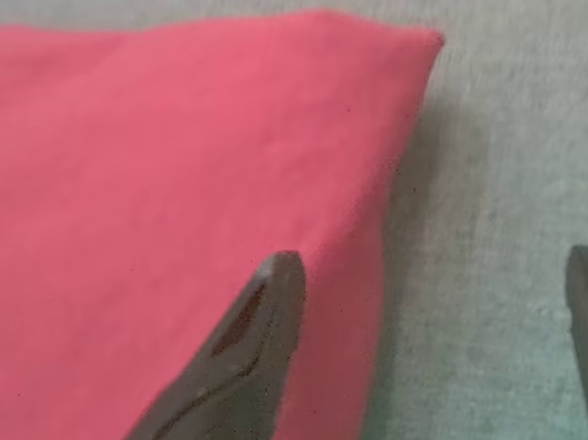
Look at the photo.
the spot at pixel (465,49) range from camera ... 16.6 centimeters
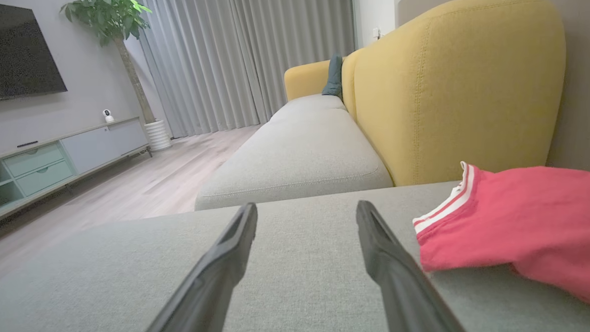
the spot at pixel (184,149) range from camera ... 325.1 centimeters
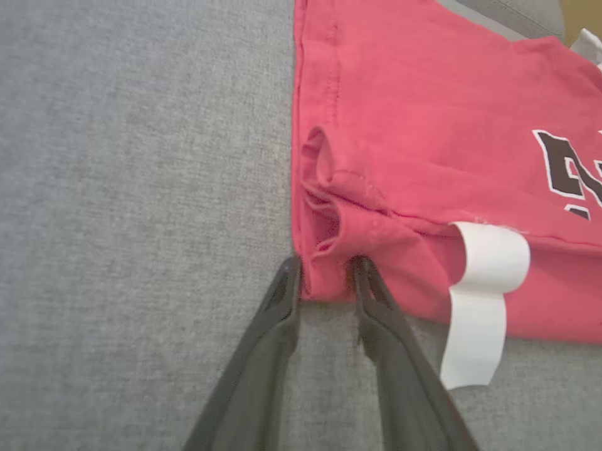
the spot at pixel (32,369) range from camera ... 7.5 centimeters
